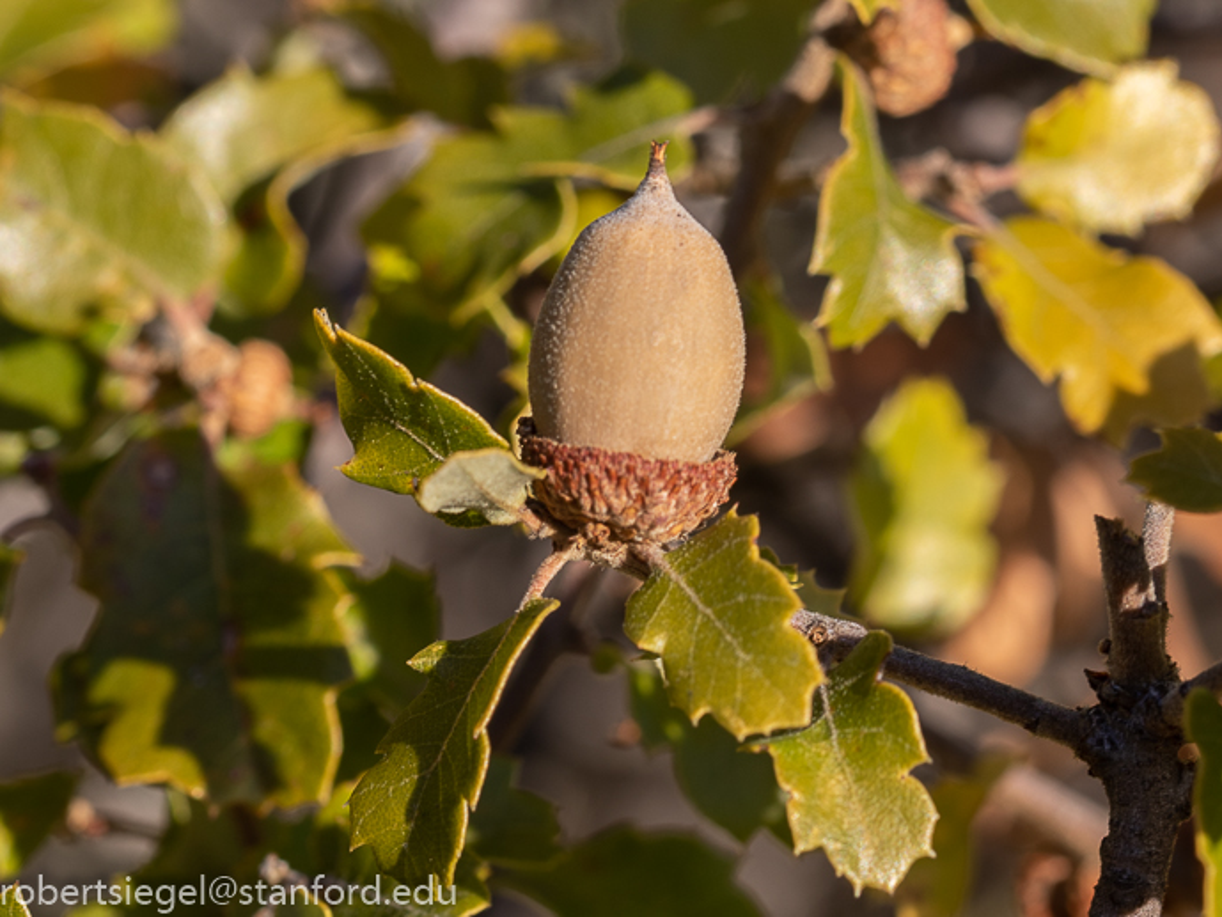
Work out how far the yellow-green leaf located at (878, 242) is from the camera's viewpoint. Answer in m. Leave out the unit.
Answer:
0.123
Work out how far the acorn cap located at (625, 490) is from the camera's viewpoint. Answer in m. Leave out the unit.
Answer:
0.095
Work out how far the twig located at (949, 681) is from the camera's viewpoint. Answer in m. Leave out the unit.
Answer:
0.095
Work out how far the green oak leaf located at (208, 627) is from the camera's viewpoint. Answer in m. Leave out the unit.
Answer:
0.130
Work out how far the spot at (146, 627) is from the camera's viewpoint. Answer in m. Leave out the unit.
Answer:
0.130
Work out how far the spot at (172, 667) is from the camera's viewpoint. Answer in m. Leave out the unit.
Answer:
0.128
